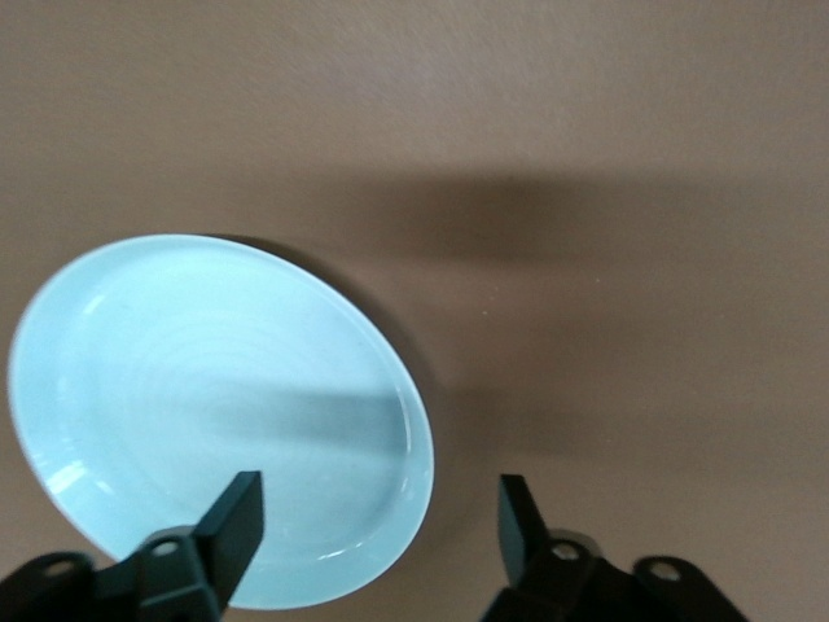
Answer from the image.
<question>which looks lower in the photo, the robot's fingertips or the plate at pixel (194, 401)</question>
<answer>The robot's fingertips.</answer>
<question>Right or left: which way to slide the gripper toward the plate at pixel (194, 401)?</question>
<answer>Left.</answer>
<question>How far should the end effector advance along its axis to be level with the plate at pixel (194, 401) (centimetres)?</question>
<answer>6.4 centimetres.</answer>
